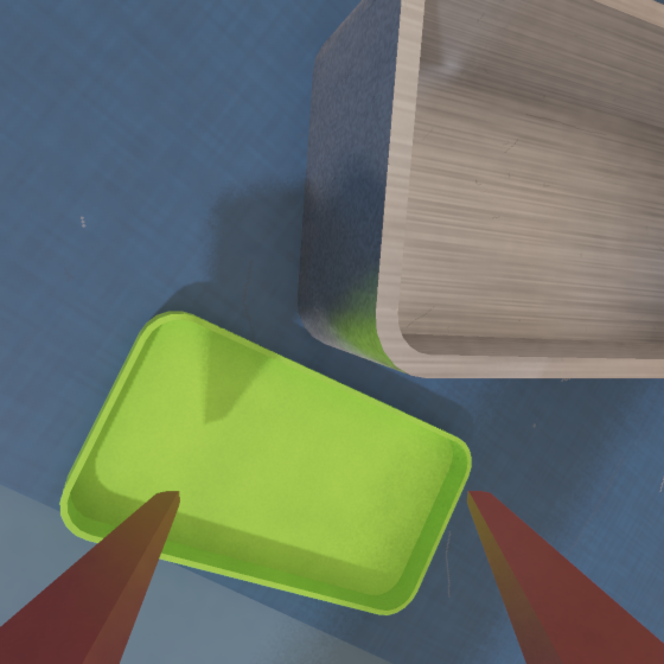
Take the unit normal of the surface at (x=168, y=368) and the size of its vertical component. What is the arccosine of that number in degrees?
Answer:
0 deg
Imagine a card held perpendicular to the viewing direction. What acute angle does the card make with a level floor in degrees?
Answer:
23 deg
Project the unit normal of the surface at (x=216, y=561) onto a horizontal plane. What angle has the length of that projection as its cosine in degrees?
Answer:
1 deg
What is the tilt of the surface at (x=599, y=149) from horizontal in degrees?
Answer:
0 deg
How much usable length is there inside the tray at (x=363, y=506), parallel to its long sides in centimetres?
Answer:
11.5 cm
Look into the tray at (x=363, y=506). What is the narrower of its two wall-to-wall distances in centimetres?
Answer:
6.1 cm
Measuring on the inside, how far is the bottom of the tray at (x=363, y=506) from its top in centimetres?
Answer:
0.9 cm
